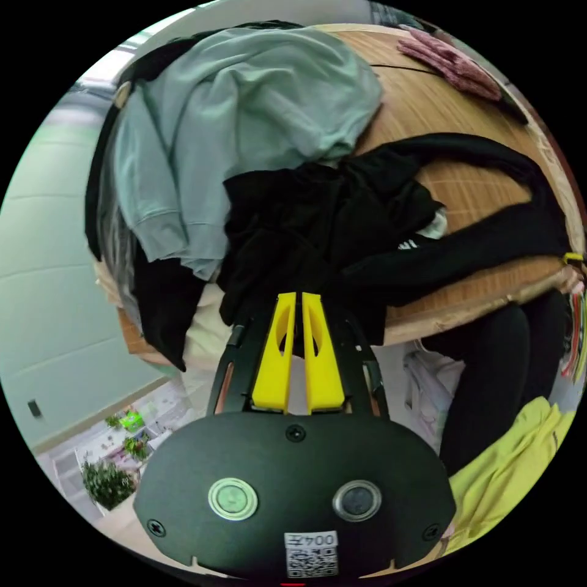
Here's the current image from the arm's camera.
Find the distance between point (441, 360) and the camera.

approximately 61.9 centimeters

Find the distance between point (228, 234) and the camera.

approximately 23.8 centimeters

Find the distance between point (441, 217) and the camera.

approximately 21.1 centimeters

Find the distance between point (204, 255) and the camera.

approximately 28.6 centimeters

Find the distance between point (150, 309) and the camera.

approximately 36.4 centimeters

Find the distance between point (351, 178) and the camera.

approximately 22.4 centimeters

